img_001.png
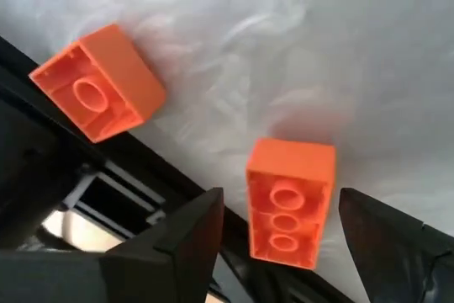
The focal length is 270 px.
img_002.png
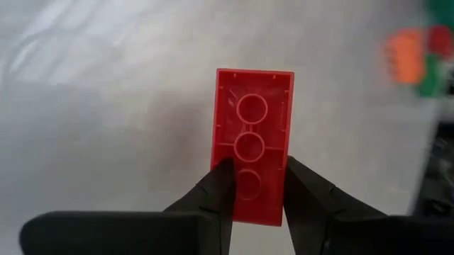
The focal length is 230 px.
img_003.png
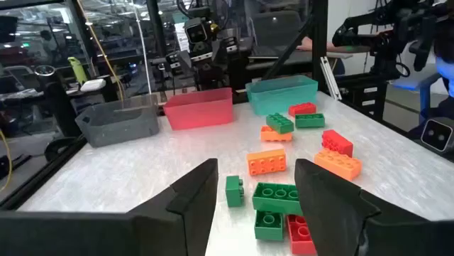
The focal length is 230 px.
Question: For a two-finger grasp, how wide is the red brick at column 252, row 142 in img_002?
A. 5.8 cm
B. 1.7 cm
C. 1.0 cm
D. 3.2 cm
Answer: D

